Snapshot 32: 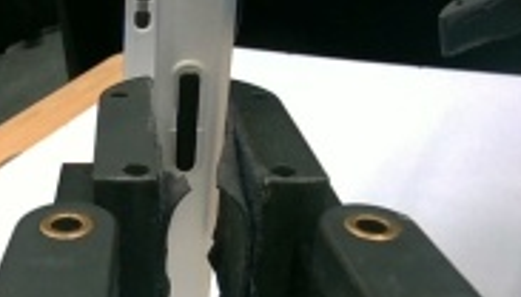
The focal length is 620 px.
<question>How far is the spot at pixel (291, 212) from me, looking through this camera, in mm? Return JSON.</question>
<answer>{"answer_mm": 85}</answer>
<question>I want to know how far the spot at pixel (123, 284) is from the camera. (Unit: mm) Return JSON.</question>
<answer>{"answer_mm": 84}</answer>
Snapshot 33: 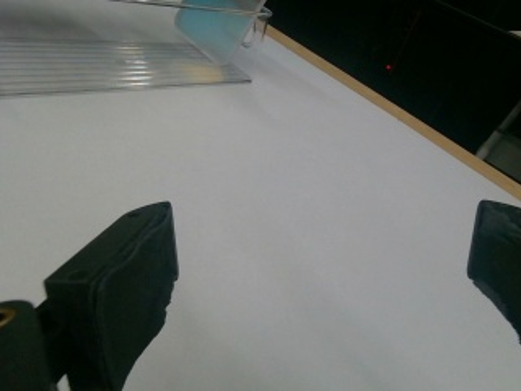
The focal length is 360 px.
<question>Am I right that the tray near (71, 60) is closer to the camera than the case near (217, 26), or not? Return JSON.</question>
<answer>{"answer": true}</answer>
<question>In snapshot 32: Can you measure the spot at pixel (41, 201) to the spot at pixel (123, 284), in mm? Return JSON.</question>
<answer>{"answer_mm": 385}</answer>
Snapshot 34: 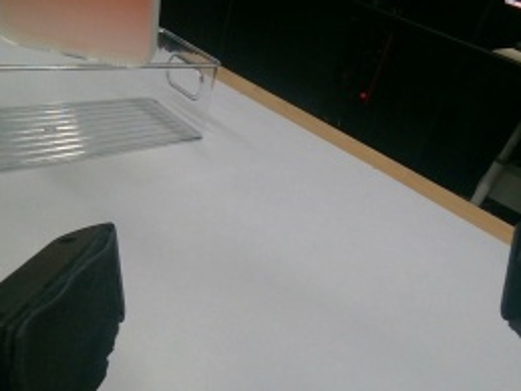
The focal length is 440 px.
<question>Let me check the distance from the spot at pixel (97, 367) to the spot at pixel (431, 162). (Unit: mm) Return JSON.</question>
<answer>{"answer_mm": 1845}</answer>
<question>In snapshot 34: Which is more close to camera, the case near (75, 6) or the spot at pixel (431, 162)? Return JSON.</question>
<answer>{"answer": "case near (75, 6)"}</answer>
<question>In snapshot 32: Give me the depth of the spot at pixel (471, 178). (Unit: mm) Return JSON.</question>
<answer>{"answer_mm": 440}</answer>
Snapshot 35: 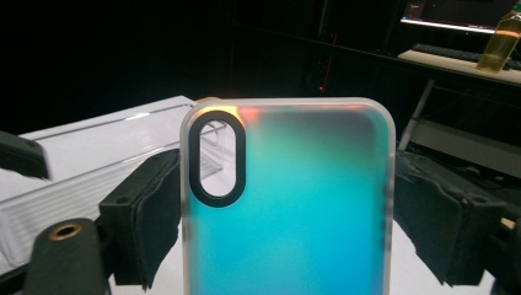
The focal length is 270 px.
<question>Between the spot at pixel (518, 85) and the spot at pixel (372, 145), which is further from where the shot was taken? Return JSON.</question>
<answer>{"answer": "spot at pixel (518, 85)"}</answer>
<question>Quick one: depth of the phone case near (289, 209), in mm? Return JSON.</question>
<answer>{"answer_mm": 84}</answer>
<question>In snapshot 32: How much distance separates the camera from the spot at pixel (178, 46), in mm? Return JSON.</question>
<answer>{"answer_mm": 88}</answer>
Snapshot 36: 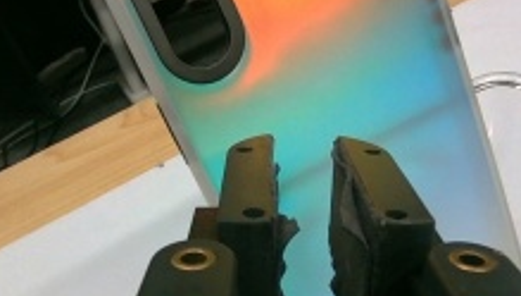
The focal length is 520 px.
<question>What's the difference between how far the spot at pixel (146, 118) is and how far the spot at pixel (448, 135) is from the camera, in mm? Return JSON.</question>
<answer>{"answer_mm": 210}</answer>
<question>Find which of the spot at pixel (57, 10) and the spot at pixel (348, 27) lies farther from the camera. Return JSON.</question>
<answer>{"answer": "spot at pixel (57, 10)"}</answer>
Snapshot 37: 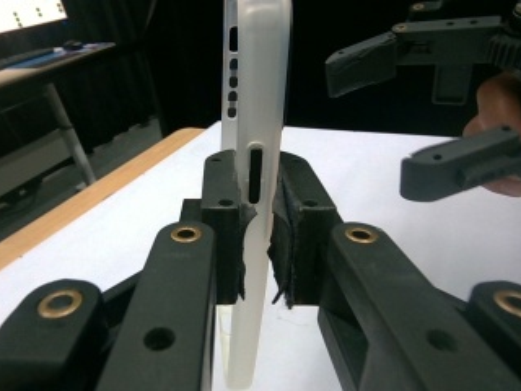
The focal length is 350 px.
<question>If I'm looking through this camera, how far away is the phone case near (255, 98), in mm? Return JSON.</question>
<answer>{"answer_mm": 85}</answer>
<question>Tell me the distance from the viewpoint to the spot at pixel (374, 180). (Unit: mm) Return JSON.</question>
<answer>{"answer_mm": 426}</answer>
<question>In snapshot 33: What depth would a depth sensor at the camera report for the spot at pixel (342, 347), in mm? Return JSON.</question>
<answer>{"answer_mm": 177}</answer>
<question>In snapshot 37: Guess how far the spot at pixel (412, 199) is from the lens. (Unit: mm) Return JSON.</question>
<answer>{"answer_mm": 148}</answer>
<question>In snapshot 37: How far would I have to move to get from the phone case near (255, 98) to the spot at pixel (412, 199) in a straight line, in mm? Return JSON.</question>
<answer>{"answer_mm": 92}</answer>
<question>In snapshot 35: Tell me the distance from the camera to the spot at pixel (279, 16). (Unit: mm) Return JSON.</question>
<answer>{"answer_mm": 1433}</answer>
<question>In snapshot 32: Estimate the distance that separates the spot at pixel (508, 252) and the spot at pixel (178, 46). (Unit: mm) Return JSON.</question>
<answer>{"answer_mm": 331}</answer>
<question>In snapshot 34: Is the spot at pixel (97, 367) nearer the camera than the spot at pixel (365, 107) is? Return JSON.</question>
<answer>{"answer": true}</answer>
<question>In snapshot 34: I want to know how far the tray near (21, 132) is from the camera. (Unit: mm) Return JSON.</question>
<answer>{"answer_mm": 342}</answer>
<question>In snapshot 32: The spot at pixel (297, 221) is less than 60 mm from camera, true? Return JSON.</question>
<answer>{"answer": false}</answer>
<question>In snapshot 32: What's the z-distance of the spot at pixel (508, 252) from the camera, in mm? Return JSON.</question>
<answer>{"answer_mm": 375}</answer>
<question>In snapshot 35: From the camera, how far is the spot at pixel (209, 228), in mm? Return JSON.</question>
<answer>{"answer_mm": 84}</answer>
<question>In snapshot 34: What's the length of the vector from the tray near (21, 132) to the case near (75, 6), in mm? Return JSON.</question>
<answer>{"answer_mm": 185}</answer>
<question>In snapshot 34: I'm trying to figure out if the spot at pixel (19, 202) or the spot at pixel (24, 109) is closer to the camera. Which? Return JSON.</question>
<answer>{"answer": "spot at pixel (19, 202)"}</answer>
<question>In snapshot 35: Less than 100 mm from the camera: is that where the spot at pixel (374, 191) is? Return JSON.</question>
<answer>{"answer": true}</answer>
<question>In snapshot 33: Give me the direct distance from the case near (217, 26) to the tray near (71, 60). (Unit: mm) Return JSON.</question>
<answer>{"answer_mm": 142}</answer>
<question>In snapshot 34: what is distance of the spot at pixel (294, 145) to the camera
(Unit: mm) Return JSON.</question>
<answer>{"answer_mm": 462}</answer>
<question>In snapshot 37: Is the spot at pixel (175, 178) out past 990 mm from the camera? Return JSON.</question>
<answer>{"answer": false}</answer>
